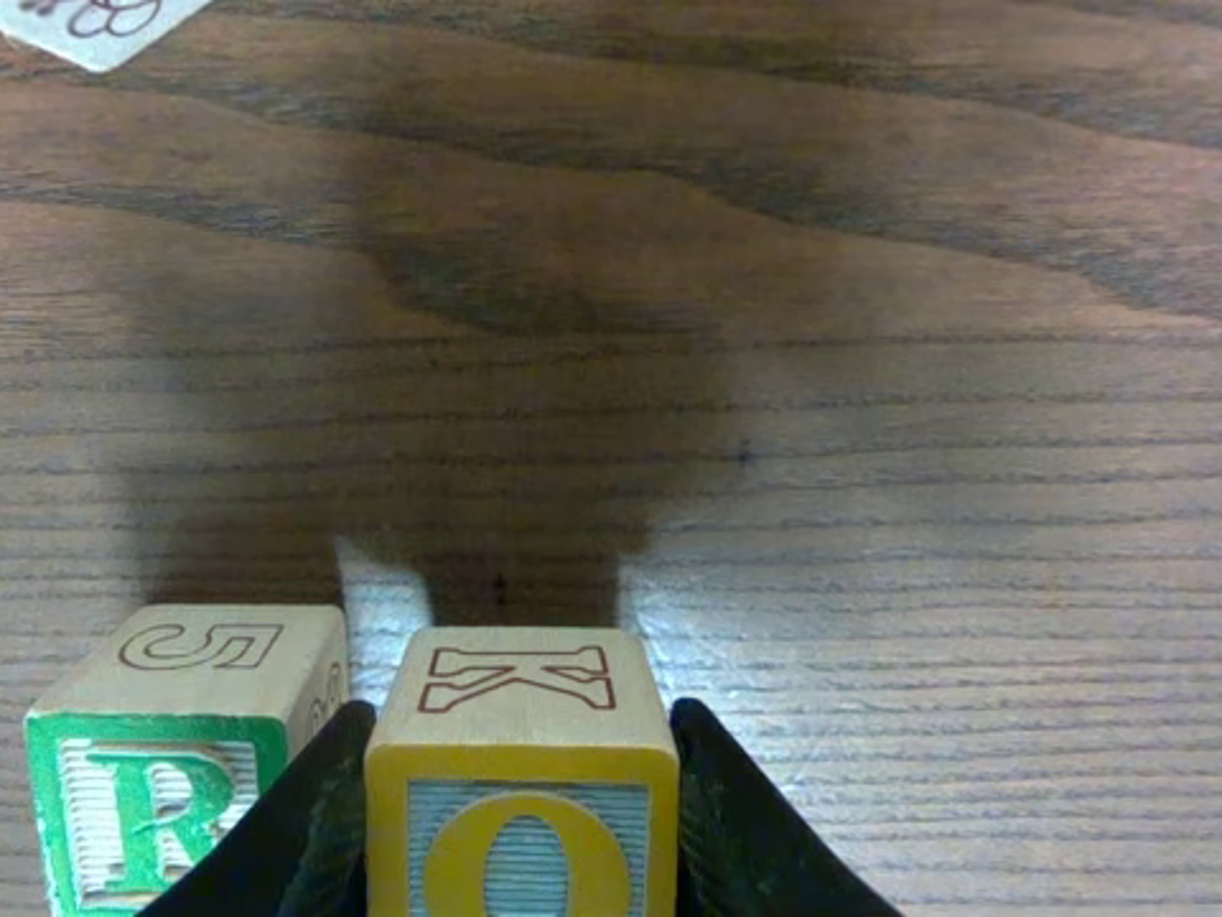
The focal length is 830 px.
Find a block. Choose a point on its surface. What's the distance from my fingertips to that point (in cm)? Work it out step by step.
Where the fingertips would meet: at (497, 752), depth ≈ 9.5 cm
Block: at (518, 760), depth ≈ 7.9 cm
Forward = object depth − fingertip depth = 7.9 − 9.5 = -1.6 cm
Right of the fingertips ≈ 0.2 cm
Down from the fingertips ≈ -0.5 cm
Distance = √(forward² + right² + down²) = √((-1.6)² + 0.2² + (-0.5)²) = 1.7 cm
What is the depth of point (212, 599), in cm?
12.0
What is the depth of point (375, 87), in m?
0.10
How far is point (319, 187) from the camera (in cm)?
10.6
